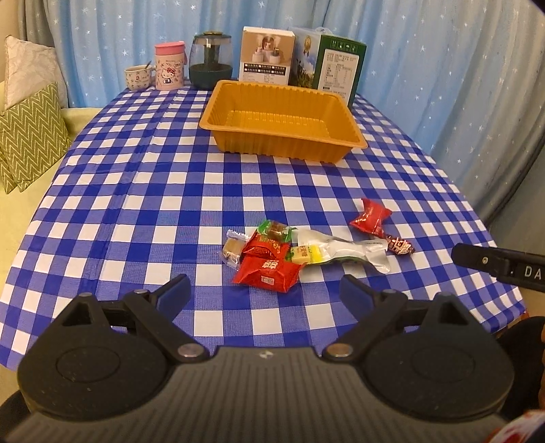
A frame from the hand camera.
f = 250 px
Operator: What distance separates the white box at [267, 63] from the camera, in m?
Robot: 0.569m
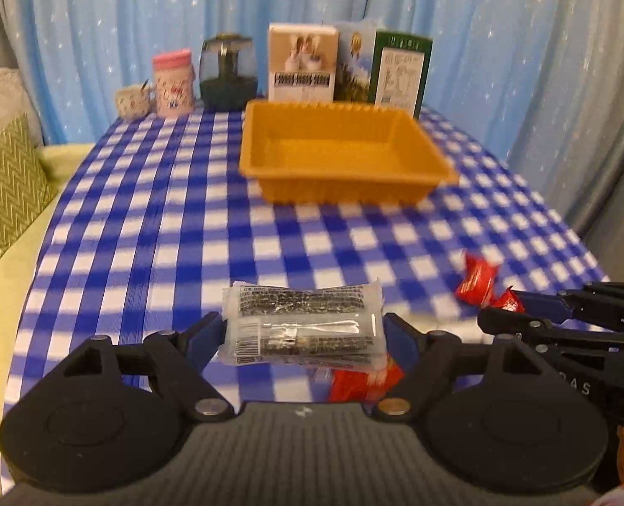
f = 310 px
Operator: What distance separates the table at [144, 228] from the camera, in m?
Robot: 0.335m
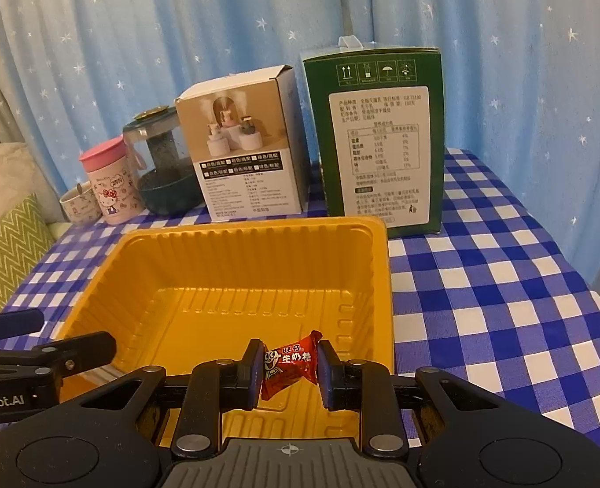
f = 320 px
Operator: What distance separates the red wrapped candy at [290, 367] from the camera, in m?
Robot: 0.128m
